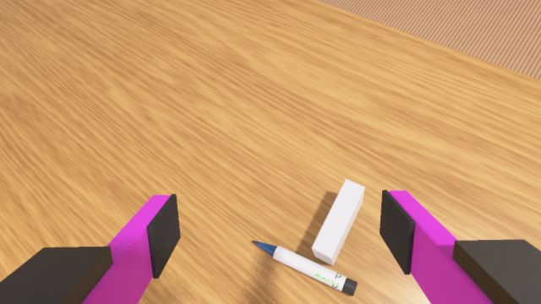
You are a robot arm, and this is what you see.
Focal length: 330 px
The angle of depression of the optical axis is 61°.
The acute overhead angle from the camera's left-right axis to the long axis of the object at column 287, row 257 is 26°.
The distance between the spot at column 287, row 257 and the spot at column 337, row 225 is 6 cm.
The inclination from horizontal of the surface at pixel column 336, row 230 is 0°.
